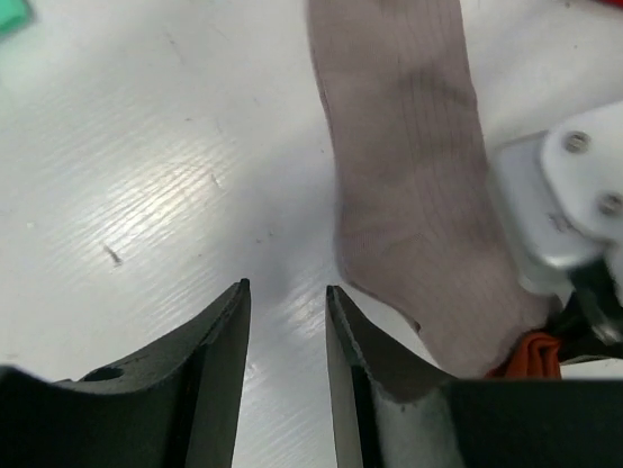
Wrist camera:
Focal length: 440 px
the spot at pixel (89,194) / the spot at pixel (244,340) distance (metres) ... 0.13
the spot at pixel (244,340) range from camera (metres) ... 0.14
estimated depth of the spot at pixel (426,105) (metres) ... 0.23
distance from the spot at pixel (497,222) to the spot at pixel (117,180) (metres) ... 0.20
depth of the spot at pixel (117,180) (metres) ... 0.21
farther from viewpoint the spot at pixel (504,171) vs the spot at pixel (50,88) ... spot at pixel (50,88)
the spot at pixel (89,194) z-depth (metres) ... 0.21
